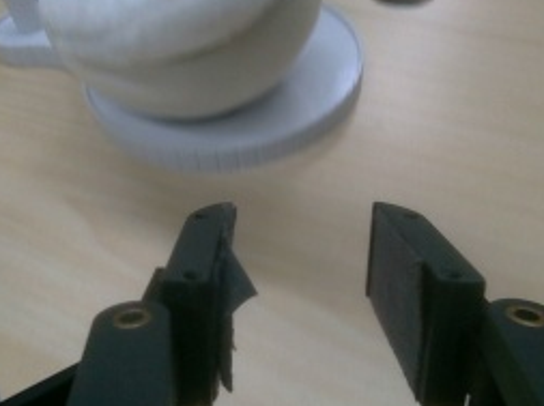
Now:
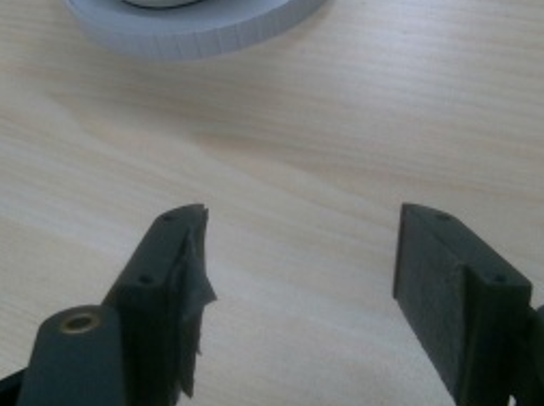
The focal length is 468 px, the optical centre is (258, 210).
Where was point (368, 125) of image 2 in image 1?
hidden
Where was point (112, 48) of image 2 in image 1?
[132, 154]
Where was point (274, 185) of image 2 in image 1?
[293, 320]
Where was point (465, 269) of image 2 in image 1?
on the gripper
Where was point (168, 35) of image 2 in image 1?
[190, 149]
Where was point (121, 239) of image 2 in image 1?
hidden
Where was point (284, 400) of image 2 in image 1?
out of view
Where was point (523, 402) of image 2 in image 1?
on the gripper
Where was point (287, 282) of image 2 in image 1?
out of view
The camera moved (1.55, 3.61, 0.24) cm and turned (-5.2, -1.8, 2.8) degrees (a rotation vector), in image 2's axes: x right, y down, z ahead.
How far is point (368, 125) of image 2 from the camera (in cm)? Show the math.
Match in image 1: hidden, so can't triangulate
Estimated depth ~ 19.8 cm
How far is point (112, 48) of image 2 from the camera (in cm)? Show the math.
Match in image 1: (132, 154)
Lens distortion: small
With the camera's turn undone = (132, 154) rotated by (5.2, 1.8, -2.8) degrees = (142, 117)
Shift in y = 117 - 48 = 69 px
Pixels from centre = 117 - 210 = -93 px
Depth = (focal length * move down - pixels from centre * move ahead) / shift = (468 * 3.61 - (-93) * 0.24) / 69 = (1689.48 - (-22.32)) / 69 = 1711.8 / 69 = 24.8 cm
